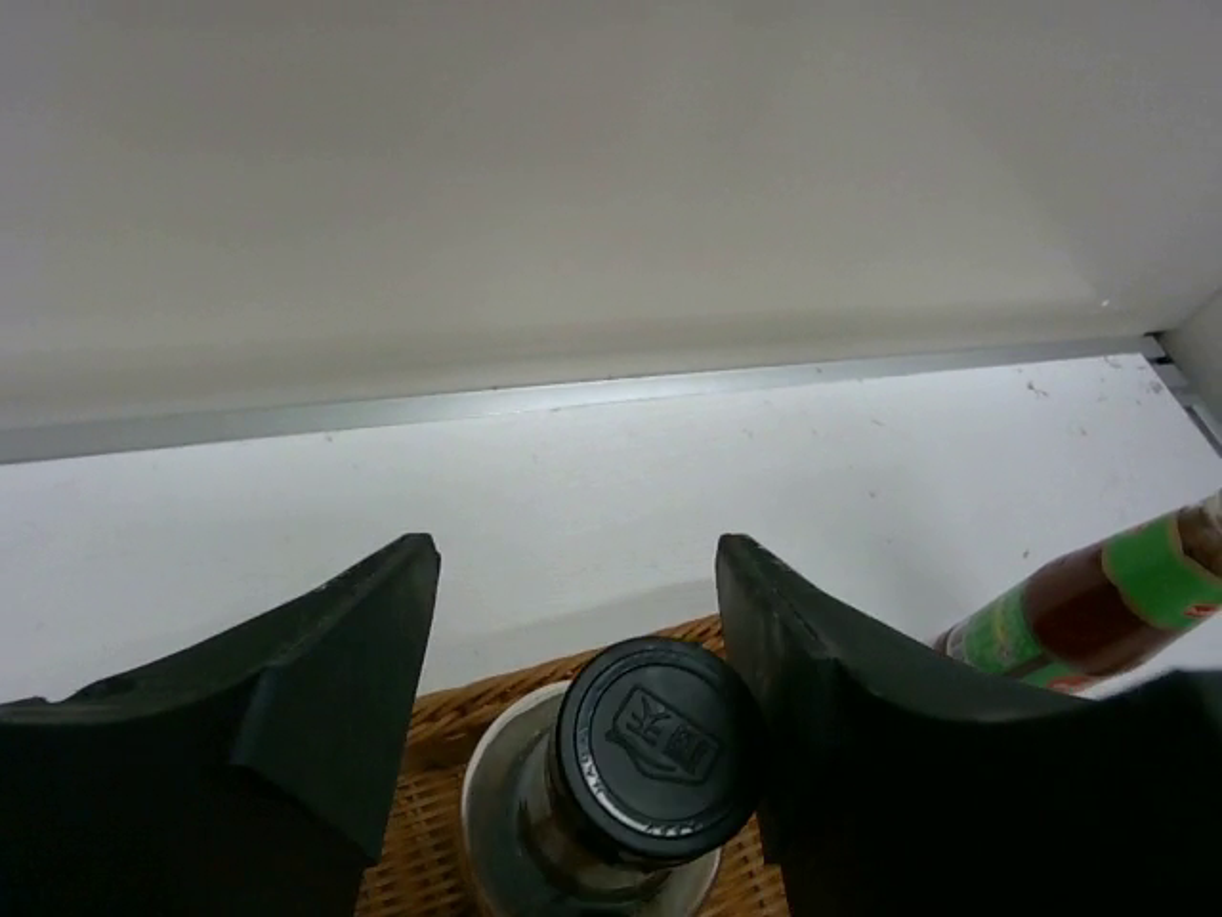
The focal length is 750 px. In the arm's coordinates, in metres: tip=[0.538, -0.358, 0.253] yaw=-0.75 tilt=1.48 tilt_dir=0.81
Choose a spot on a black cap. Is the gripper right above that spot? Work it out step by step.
Black cap: at (659, 747)
Where the gripper would land: (511, 788)
Offset right in the picture ≈ 0.010 m
Offset up in the picture ≈ -0.044 m (measured in the arm's xy plane; from this camera angle, the point appears above the landing spot)
Picture right, in the arm's axes = (cos(yaw), sin(yaw)) = (cos(-0.75), sin(-0.75)) = (0.732, -0.682)
Picture up, in the arm's axes = (-sin(yaw), cos(yaw)) = (0.682, 0.732)
Move = offset right * picture right + offset up * picture up = 0.010 * (0.732, -0.682) + (-0.044) * (0.682, 0.732) = (-0.023, -0.039) m
New position = tip + move = (0.538, -0.358) + (-0.023, -0.039) = (0.515, -0.397) m
Length of the move = sqrt((-0.023)^2 + (-0.039)^2) = 0.045 m
Lined up (within 0.02 m)? 0.045 >= 0.02, so no
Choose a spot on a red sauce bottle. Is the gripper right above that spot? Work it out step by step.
Red sauce bottle: at (1089, 612)
Where the gripper would land: (511, 788)
Offset right in the picture ≈ 0.231 m
Offset up in the picture ≈ 0.054 m
Picture right, in the arm's axes = (cos(yaw), sin(yaw)) = (cos(-0.75), sin(-0.75)) = (0.732, -0.682)
Picture up, in the arm's axes = (-sin(yaw), cos(yaw)) = (0.682, 0.732)
Move = offset right * picture right + offset up * picture up = 0.231 * (0.732, -0.682) + 0.054 * (0.682, 0.732) = (0.206, -0.118) m
New position = tip + move = (0.538, -0.358) + (0.206, -0.118) = (0.744, -0.476) m
Length of the move = sqrt(0.206^2 + (-0.118)^2) = 0.237 m
Lined up (within 0.02 m)? 0.237 >= 0.02, so no
